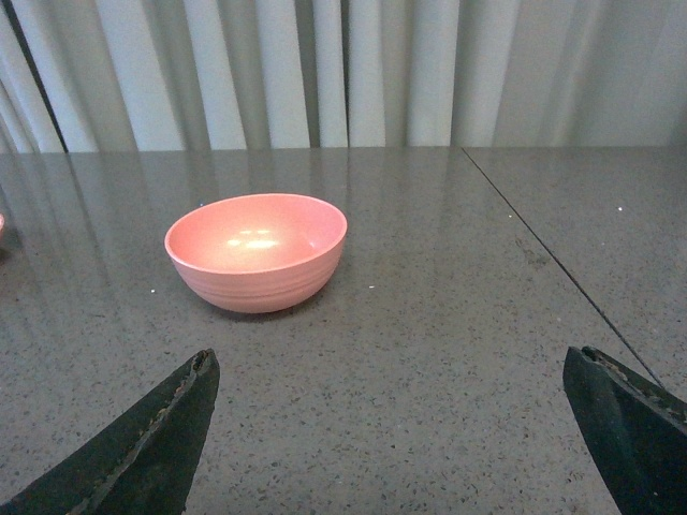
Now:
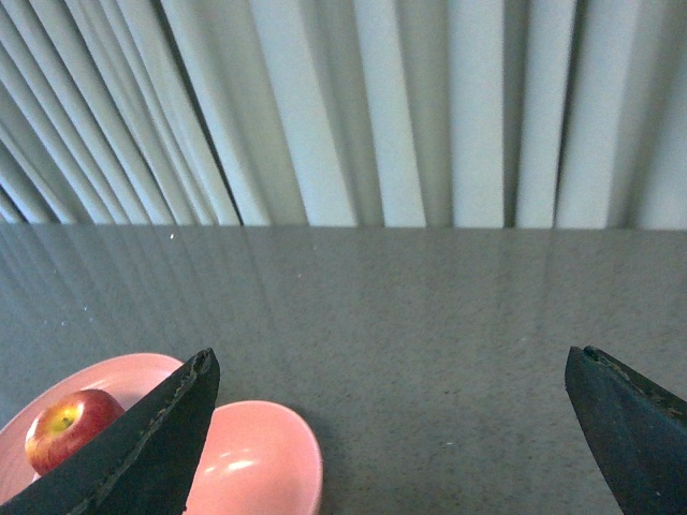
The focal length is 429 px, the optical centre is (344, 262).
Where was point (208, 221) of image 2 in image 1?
[28, 150]
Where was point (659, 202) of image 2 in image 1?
[418, 126]
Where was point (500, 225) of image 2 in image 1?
[308, 146]
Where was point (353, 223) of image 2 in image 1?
[181, 148]
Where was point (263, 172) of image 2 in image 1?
[91, 99]
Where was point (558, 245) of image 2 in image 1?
[349, 154]
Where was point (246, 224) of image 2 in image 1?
[71, 152]
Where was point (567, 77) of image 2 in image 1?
[343, 20]
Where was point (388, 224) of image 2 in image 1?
[213, 148]
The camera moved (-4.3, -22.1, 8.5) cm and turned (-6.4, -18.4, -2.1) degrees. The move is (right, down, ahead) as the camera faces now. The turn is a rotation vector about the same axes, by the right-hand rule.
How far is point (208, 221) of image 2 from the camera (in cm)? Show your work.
Match in image 1: (28, 150)
Lens distortion: small
Corrected for the turn = (28, 150) rotated by (6.4, 18.4, 2.1) degrees = (203, 111)
Parallax in y = 111 - 221 = -110 px
Pixels from centre = 111 - 262 = -151 px
Depth = (focal length * move down - pixels from centre * move ahead) / parallax = (429 * (-22.1) - (-151) * 8.5) / (-110) = (-9480.9 - (-1283.5)) / (-110) = -8197.4 / (-110) = 74.5 cm
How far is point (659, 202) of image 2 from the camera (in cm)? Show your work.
Match in image 1: (418, 126)
Lens distortion: small
Corrected for the turn = (418, 126) rotated by (6.4, 18.4, 2.1) degrees = (589, 56)
Parallax in y = 56 - 202 = -146 px
Pixels from centre = 56 - 262 = -206 px
Depth = (focal length * move down - pixels from centre * move ahead) / parallax = (429 * (-22.1) - (-206) * 8.5) / (-146) = (-9480.9 - (-1751)) / (-146) = -7729.9 / (-146) = 52.9 cm
